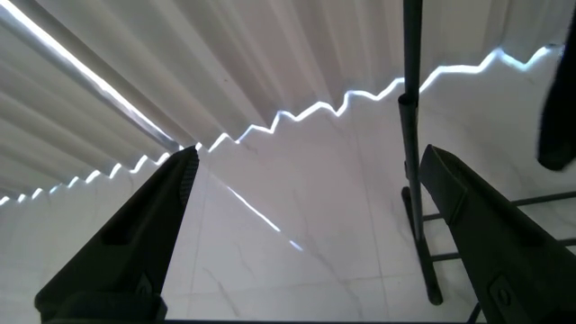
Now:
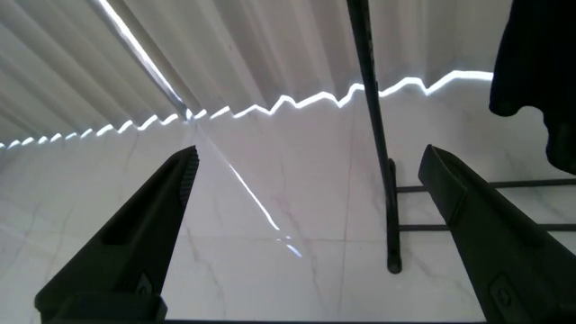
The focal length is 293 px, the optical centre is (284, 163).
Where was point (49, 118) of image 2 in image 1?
[28, 175]
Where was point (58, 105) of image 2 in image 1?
[35, 161]
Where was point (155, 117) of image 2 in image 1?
[145, 157]
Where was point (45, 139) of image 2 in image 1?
[24, 196]
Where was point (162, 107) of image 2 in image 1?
[152, 148]
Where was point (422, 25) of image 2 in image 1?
hidden
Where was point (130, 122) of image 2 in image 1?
[119, 166]
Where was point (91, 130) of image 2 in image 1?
[77, 178]
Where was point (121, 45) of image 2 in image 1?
[102, 99]
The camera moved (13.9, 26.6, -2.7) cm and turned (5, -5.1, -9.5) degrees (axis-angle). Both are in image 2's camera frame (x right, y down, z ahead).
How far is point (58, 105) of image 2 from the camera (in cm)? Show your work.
Match in image 1: (35, 161)
Lens distortion: small
With the camera's turn undone = (35, 161) rotated by (-5, 5.1, 9.5) degrees = (79, 150)
Parallax in y = 150 - 105 = 45 px
Pixels from centre = 150 - 163 = -13 px
Depth = (focal length × move down - pixels from centre × move ahead) / parallax = (293 × 26.6 - (-13) × (-2.7)) / 45 = (7793.8 - 35.1) / 45 = 7758.7 / 45 = 172.4 cm
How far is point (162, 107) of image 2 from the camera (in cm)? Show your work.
Match in image 1: (152, 148)
Lens distortion: small
With the camera's turn undone = (152, 148) rotated by (-5, 5.1, 9.5) degrees = (185, 155)
Parallax in y = 155 - 107 = 48 px
Pixels from centre = 155 - 163 = -8 px
Depth = (focal length × move down - pixels from centre × move ahead) / parallax = (293 × 26.6 - (-8) × (-2.7)) / 48 = (7793.8 - 21.6) / 48 = 7772.2 / 48 = 161.9 cm
